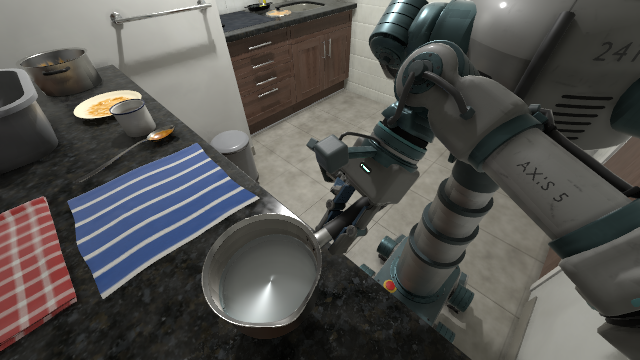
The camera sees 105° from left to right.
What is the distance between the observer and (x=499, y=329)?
115.2cm

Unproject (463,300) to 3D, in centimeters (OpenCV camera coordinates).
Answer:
(53.9, 45.3, 93.0)

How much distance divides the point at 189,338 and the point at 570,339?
109.2 cm

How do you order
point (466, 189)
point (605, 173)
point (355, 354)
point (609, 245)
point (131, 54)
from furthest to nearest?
1. point (131, 54)
2. point (466, 189)
3. point (355, 354)
4. point (605, 173)
5. point (609, 245)

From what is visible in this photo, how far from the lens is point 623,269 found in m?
0.138

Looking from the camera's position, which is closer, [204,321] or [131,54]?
[204,321]

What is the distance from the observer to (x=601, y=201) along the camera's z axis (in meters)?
0.153

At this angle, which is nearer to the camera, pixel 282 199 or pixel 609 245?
pixel 609 245

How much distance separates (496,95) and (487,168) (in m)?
0.057

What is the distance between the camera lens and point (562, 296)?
0.971m

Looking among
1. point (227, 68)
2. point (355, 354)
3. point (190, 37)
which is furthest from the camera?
point (227, 68)

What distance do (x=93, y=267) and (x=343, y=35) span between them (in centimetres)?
265.4

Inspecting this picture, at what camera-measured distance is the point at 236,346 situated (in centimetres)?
35.1

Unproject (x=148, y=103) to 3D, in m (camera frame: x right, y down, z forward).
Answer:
(-0.611, -0.272, 0.882)

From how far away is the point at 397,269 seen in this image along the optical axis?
91.4 cm

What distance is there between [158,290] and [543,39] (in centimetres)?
64.6

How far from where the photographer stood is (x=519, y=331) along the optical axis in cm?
110.1

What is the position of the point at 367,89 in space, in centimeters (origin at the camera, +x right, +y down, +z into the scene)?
(52.8, -100.6, 275.3)

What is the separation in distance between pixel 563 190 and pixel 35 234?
79.9 cm

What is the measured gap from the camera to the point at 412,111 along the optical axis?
0.244m

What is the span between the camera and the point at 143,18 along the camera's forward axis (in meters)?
1.133

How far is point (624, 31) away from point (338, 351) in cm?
50.5

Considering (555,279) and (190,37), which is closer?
(555,279)
